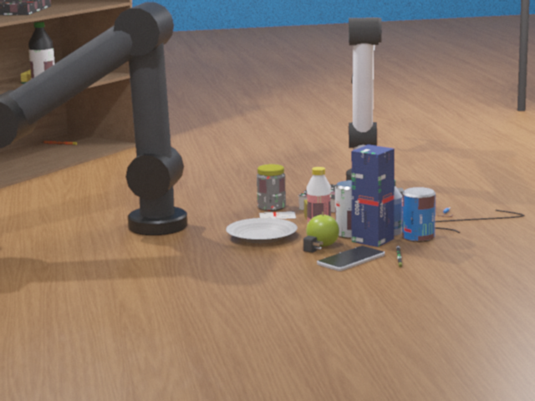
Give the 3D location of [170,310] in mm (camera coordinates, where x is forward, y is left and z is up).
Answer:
(2319, 187, -213)

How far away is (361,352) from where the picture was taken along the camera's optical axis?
2.100m

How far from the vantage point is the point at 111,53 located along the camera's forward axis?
2666 millimetres

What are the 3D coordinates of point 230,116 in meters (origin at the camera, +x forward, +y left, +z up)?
(4.082, 0.127, 0.287)

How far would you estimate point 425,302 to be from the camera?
233.1 cm

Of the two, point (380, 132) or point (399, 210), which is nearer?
point (399, 210)

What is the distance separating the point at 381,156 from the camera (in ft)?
8.598

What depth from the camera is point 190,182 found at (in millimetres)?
3247

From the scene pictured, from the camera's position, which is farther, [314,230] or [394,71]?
[394,71]

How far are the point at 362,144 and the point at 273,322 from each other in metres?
0.996

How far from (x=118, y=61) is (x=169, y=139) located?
0.735 ft

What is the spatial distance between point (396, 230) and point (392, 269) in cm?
24.0

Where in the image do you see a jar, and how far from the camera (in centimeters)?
[271,187], 293.9 centimeters

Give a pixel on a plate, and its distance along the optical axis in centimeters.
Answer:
(262,230), 279.8 centimeters

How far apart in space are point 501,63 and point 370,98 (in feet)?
6.827

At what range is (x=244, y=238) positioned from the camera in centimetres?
269.6

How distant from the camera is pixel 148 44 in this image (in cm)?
267.3

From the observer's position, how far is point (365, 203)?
8.721 ft

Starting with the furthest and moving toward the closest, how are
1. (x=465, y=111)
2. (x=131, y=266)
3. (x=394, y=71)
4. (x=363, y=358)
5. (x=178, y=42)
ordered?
(x=178, y=42) → (x=394, y=71) → (x=465, y=111) → (x=131, y=266) → (x=363, y=358)
